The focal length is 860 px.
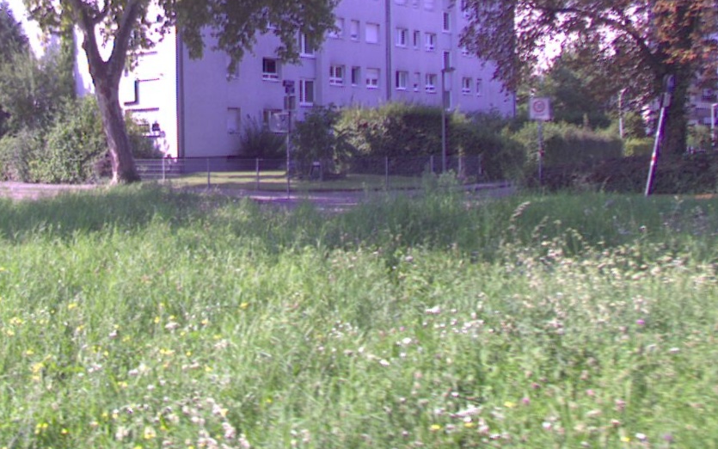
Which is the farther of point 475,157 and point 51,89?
point 51,89

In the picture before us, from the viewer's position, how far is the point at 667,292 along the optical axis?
5.63 metres

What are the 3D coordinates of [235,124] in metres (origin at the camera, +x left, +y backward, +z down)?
(6.47, -44.27, -5.05)

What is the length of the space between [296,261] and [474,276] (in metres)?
1.51

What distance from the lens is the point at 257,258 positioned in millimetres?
6760

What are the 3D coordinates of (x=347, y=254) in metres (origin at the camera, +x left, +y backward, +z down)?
(0.10, -6.61, 0.22)

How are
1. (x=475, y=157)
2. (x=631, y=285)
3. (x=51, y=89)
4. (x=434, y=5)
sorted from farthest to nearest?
(x=434, y=5) > (x=51, y=89) > (x=475, y=157) > (x=631, y=285)

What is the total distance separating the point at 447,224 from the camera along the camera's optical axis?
28.3 ft

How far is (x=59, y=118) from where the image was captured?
37.9 m

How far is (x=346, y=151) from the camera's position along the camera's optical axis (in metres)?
35.4

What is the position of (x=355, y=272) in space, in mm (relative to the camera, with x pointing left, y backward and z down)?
(43, -6496, 337)

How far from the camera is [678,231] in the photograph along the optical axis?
8.47 metres

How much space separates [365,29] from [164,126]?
17896 millimetres

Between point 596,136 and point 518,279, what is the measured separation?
46727 millimetres

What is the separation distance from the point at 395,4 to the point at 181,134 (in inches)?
839

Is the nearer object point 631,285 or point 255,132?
point 631,285

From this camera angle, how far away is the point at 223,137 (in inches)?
1705

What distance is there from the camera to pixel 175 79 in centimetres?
4031

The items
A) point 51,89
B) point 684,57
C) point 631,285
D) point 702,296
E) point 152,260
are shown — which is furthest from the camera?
point 51,89

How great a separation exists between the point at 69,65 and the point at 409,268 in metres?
41.6

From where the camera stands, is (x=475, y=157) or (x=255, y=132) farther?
(x=255, y=132)

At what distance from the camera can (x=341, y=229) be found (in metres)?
8.52

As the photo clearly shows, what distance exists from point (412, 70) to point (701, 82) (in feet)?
107
